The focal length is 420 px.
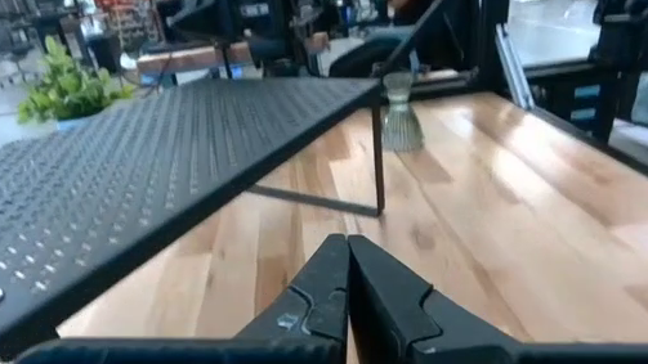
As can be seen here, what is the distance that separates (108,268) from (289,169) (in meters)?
0.434

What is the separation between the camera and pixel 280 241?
436 mm

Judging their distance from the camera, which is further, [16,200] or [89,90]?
[89,90]

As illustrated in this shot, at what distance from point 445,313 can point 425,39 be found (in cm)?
77.3

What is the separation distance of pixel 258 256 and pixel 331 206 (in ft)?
0.366

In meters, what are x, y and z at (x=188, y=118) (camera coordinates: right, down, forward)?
(-0.114, -0.053, 0.349)

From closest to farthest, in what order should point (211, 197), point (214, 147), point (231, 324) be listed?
point (211, 197), point (214, 147), point (231, 324)

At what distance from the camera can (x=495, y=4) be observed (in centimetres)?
73.9

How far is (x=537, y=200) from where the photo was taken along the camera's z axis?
44.8cm

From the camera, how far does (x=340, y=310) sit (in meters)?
0.067

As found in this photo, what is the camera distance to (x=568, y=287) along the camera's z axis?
1.077ft

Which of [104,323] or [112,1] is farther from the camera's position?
[112,1]

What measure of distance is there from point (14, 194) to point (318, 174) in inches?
14.78

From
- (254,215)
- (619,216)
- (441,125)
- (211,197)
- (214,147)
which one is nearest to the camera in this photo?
(211,197)

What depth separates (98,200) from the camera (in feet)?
0.740

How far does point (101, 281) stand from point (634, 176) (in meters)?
0.531

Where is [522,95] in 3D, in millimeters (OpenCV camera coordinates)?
(337, -147, 721)

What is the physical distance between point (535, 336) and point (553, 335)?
0.012 meters

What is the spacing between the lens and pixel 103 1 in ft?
12.824

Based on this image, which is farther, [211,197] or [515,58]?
[515,58]

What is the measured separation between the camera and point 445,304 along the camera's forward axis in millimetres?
69

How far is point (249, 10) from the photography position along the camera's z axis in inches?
21.42

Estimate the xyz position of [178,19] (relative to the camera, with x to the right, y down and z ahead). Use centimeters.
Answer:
(-18.5, -20.6, 52.7)
